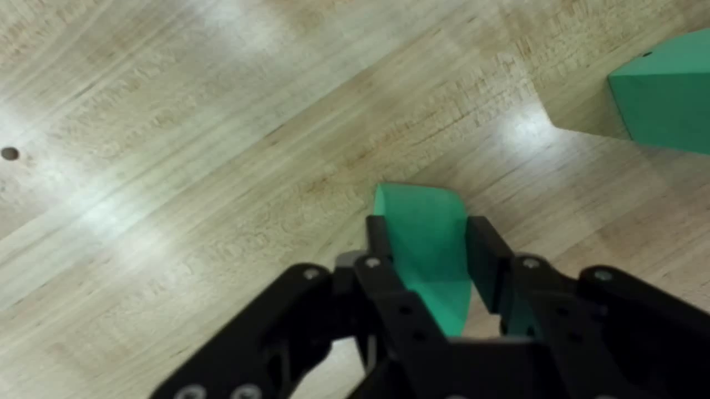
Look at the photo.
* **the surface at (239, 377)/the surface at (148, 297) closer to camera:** surface at (239, 377)
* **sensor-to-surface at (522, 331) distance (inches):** 4.3
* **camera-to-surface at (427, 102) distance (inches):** 7.9
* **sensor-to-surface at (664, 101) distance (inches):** 6.6
